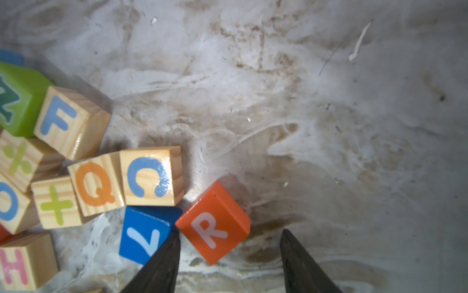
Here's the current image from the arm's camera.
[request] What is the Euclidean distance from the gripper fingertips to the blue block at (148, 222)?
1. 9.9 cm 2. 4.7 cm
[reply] 2
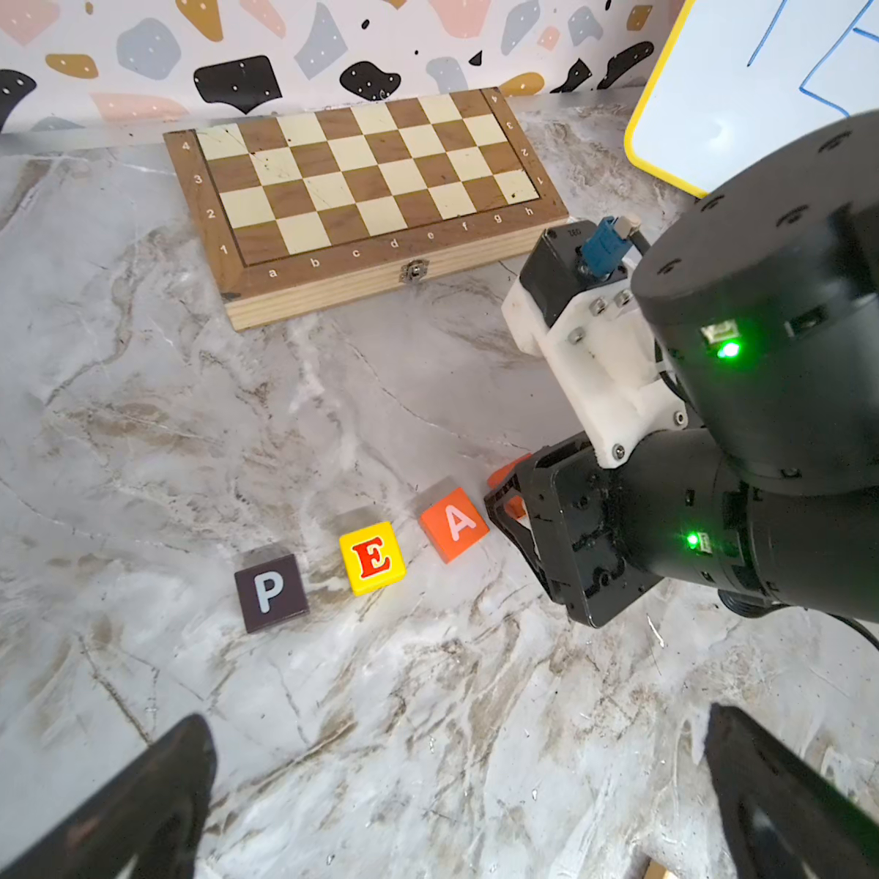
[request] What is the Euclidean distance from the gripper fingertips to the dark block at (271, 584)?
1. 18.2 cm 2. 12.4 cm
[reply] 1
